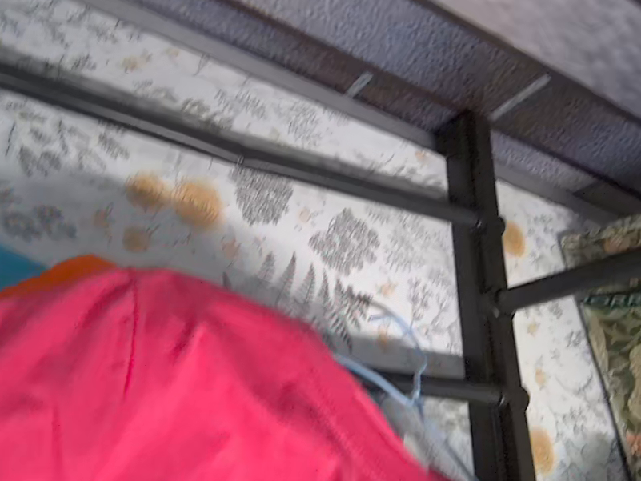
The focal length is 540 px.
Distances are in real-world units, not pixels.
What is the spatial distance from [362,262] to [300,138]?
11.9cm

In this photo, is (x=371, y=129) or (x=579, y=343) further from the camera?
(x=579, y=343)

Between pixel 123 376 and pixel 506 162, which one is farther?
pixel 506 162

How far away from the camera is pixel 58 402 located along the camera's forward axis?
0.218 m

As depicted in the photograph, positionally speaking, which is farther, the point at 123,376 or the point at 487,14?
the point at 487,14

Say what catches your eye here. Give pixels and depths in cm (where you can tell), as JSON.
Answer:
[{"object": "thin pale-blue hanger", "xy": [367, 373]}, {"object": "pink t-shirt", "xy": [155, 473], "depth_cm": 24.7}]

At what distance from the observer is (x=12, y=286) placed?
0.789 ft

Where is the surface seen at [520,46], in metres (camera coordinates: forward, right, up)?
(0.519, 0.180, 0.167)

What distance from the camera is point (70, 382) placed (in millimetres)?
223

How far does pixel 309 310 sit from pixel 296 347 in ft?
0.454

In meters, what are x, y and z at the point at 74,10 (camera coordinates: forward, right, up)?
(0.402, -0.193, 0.167)

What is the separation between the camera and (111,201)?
1.227 feet

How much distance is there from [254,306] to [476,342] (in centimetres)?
28.1

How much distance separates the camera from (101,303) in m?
0.244

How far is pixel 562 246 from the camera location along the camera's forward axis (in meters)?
0.656

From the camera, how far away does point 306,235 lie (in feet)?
1.510

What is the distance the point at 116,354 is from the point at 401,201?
316 mm

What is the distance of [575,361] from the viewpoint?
1.981 ft
